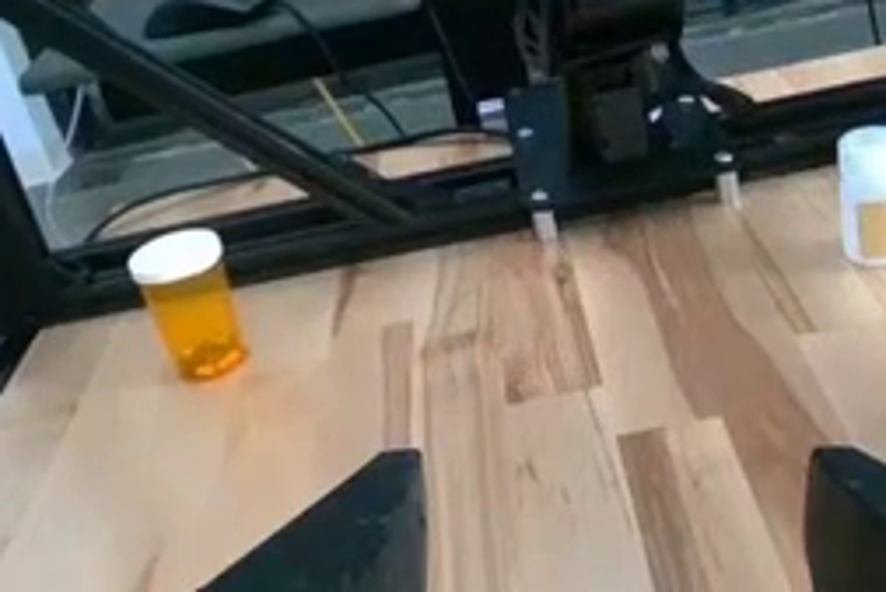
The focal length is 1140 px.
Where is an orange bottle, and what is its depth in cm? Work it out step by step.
Position in the image: (197, 306)
Edges: (163, 232), (227, 372)
Span in pixels = √((227 − 163)² + (372 − 232)²) = 154 px
True span ≈ 8.0 cm
Distance = focal length × true span / span in pixels = 1140 × 8.0 / 154 = 59.2 cm
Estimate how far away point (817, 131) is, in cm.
69.6
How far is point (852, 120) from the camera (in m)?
0.697
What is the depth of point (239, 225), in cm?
72.2
